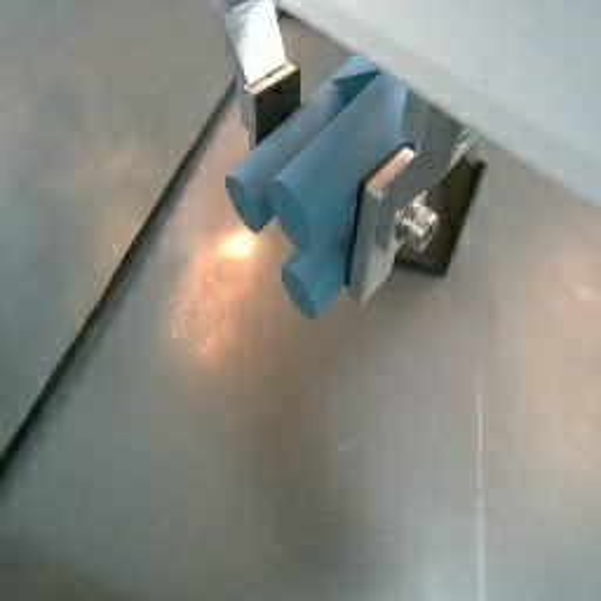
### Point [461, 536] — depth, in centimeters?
~18.7 cm

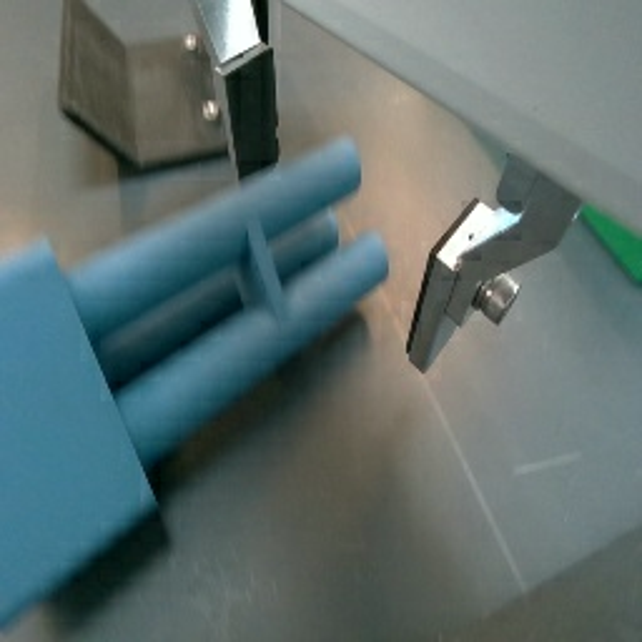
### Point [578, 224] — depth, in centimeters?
~22.0 cm

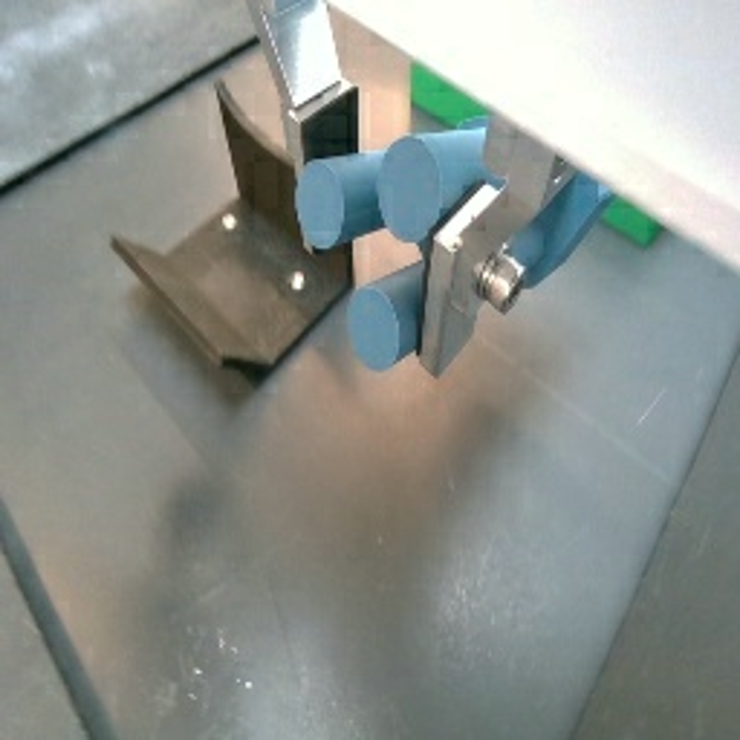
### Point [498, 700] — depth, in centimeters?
~19.1 cm

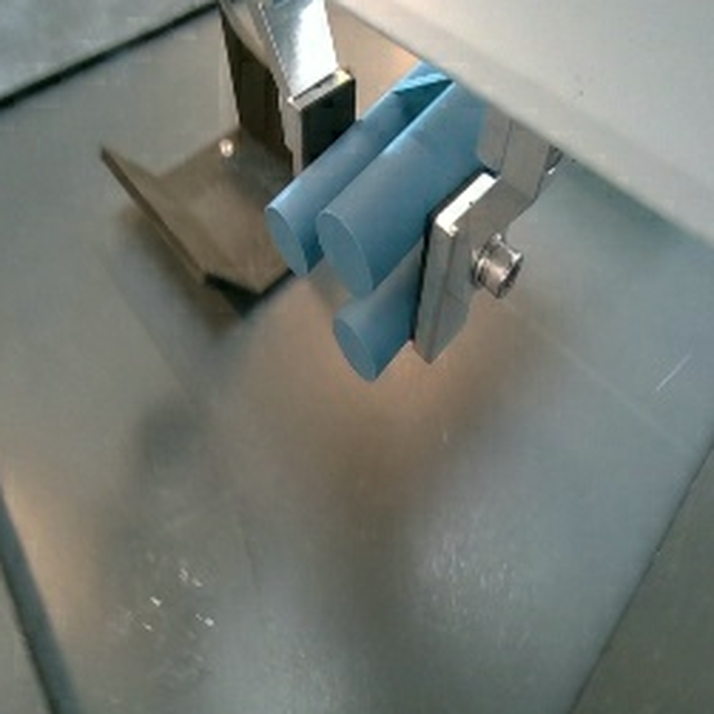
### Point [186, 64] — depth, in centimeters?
~40.0 cm

